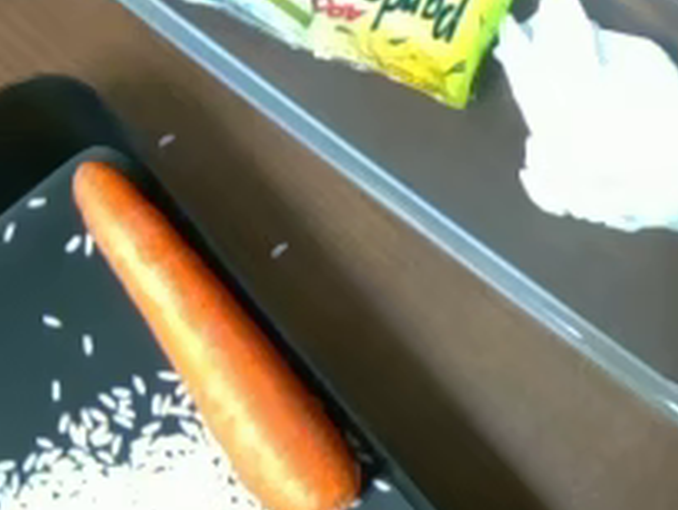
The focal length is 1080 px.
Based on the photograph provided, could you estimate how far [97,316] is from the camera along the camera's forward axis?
1.188 ft

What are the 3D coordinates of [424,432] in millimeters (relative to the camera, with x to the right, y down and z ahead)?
(27, 54, 333)

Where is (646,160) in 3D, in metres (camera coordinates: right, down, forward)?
(0.089, -0.027, 0.303)

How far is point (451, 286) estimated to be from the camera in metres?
0.342

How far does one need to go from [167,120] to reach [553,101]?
0.137 meters

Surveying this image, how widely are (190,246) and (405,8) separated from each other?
0.333 ft

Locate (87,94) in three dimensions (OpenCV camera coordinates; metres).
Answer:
(-0.076, -0.050, 0.352)

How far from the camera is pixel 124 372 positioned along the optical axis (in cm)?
35.5

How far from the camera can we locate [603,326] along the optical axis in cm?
32.8

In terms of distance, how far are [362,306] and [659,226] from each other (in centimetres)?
9.8

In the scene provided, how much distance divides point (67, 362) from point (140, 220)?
0.052 meters

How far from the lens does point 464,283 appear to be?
34.2 cm

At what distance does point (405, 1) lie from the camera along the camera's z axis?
0.347m

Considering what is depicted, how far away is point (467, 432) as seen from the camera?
330 mm

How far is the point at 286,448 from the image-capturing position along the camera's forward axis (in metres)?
0.316

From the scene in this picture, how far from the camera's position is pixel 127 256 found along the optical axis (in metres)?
0.349
